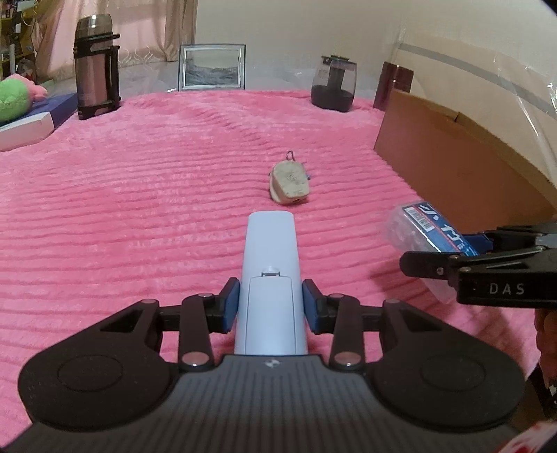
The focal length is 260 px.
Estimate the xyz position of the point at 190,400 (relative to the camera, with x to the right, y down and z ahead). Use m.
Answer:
(-0.018, 0.040, 0.045)

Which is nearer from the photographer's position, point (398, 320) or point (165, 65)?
point (398, 320)

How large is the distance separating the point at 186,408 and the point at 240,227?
0.23 m

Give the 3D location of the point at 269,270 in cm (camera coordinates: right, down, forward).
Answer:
(-0.1, 3.0, 15.5)

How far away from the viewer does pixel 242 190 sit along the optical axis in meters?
0.32

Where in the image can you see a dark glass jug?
(334, 83)

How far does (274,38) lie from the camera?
1159mm

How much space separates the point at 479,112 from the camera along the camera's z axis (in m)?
0.88

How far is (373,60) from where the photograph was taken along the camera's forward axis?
1.36 m

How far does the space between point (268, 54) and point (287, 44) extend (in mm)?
126

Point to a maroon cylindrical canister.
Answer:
(395, 85)

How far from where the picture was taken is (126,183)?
1.018ft

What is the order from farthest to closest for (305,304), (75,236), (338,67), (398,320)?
(338,67) → (75,236) → (305,304) → (398,320)

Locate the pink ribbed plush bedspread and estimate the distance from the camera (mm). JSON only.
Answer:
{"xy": [139, 209], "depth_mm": 276}

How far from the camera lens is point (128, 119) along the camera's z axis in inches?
19.36

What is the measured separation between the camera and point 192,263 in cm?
22.4

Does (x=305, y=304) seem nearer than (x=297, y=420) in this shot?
No

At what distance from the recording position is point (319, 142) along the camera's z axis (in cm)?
45.2

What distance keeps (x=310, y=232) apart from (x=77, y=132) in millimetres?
550

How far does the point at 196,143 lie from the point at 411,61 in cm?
156.6
